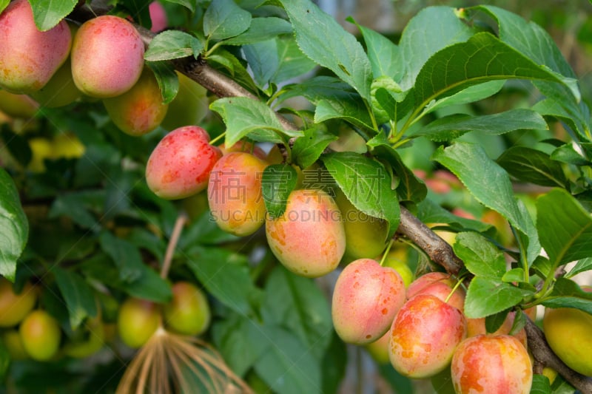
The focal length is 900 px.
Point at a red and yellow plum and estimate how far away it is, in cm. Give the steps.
Pixel: (308, 233)
Edge pixels: (305, 189), (309, 276)
Size in pixels = √((309 − 305)² + (276 − 189)²) = 87 px
Real size ≈ 4.3 cm
Distance from the camera = focal length × real size / size in pixels = 900 × 4.3 / 87 = 44.5 cm
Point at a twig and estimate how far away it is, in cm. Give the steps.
Pixel: (172, 244)
Edge pixels: (162, 278), (183, 211)
Size in pixels = √((183 − 162)² + (278 − 211)²) = 70 px
Real size ≈ 5.5 cm
Distance from the camera = focal length × real size / size in pixels = 900 × 5.5 / 70 = 70.7 cm
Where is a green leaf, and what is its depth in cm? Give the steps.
Pixel: (475, 68)
Edge pixels: (417, 77), (564, 78)
Size in pixels = √((564 − 417)² + (78 − 77)²) = 147 px
Real size ≈ 6.7 cm
Distance from the camera = focal length × real size / size in pixels = 900 × 6.7 / 147 = 41.0 cm
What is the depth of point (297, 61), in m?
0.532
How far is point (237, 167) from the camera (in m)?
0.454
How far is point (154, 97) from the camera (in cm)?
49.9
